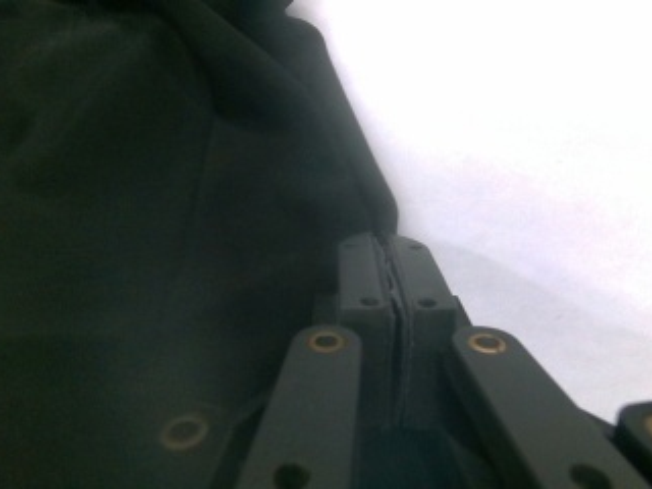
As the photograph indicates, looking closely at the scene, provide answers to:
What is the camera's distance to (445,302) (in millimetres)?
78

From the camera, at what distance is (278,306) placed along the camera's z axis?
0.408ft

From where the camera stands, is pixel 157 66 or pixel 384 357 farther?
pixel 157 66

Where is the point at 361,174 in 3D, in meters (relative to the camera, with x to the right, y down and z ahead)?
(0.011, -0.022, 0.137)

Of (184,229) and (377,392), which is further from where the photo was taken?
(184,229)

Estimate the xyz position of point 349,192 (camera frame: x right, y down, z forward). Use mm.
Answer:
(7, -16, 134)

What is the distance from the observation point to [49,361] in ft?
0.406

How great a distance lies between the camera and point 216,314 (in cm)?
12.5

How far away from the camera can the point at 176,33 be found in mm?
177

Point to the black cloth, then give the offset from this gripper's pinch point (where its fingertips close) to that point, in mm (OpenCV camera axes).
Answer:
(113, 204), offset (-88, -21, 48)

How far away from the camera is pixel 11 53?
7.34 inches

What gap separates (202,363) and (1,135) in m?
0.136

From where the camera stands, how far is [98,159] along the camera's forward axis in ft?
0.544

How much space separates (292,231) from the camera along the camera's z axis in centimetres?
13.6

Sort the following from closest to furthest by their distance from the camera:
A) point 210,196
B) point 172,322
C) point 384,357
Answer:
point 384,357 < point 172,322 < point 210,196

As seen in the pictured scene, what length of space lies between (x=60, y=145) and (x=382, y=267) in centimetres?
13.8

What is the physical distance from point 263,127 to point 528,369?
0.126 m

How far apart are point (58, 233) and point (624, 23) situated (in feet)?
0.696
